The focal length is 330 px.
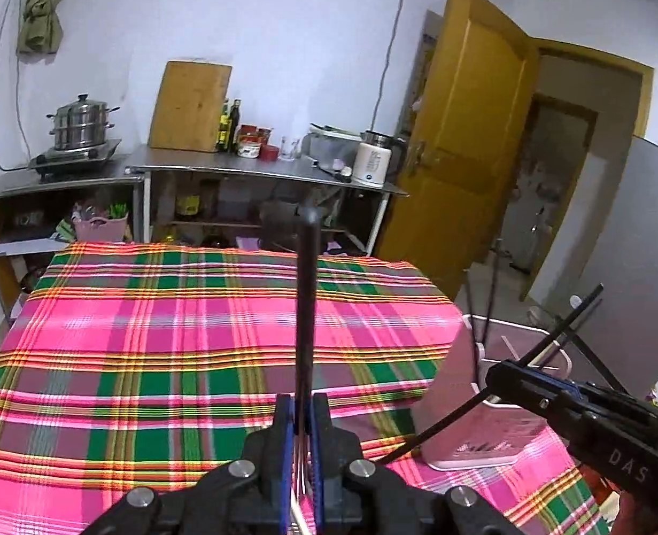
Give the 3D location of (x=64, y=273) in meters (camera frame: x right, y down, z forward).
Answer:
(-0.427, -0.008, 0.412)

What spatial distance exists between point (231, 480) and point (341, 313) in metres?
0.438

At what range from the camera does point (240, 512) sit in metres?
0.059

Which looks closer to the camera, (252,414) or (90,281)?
(252,414)

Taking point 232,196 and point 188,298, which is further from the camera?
point 232,196

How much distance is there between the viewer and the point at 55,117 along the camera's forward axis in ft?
2.745

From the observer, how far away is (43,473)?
16.0 cm

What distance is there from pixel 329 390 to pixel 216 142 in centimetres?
135.3

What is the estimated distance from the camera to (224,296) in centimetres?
46.2

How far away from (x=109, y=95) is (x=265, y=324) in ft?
4.754

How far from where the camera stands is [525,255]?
362.7 centimetres

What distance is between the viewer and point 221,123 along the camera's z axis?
137.3cm

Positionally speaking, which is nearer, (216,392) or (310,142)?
(216,392)

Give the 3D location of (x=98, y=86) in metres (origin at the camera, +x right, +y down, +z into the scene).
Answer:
(-1.004, -0.894, 1.068)

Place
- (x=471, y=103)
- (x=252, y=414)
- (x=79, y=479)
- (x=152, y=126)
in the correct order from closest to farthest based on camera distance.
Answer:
(x=79, y=479)
(x=252, y=414)
(x=152, y=126)
(x=471, y=103)

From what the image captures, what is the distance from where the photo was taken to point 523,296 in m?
2.802

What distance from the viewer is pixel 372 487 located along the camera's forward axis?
0.214 ft

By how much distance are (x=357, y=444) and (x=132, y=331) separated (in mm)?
364

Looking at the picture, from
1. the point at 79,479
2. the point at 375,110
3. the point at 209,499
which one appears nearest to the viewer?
the point at 209,499

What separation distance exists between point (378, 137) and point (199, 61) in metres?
0.890

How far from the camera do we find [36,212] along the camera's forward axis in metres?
0.919

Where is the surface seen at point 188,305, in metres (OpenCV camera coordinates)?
(-0.193, 0.050, 0.425)

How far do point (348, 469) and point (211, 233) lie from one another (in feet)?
5.336
